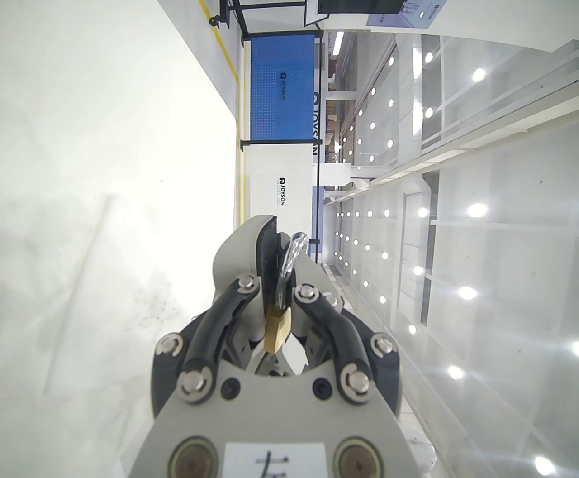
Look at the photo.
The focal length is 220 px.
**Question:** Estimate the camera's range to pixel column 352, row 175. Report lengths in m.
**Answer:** In camera coordinates, pixel column 352, row 175 has a depth of 6.120 m.

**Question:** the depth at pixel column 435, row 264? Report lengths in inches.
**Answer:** The camera sees pixel column 435, row 264 at a depth of 171.2 in.

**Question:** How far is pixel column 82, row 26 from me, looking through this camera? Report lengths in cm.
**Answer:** From the viewpoint of this photo, pixel column 82, row 26 is 16.6 cm away.

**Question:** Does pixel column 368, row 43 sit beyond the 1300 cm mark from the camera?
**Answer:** nope

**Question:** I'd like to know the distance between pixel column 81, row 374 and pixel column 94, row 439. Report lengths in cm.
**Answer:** The distance from pixel column 81, row 374 to pixel column 94, row 439 is 8.8 cm.

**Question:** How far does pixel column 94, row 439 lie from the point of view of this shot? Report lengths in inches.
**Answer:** Pixel column 94, row 439 sits 8.3 in from the camera.

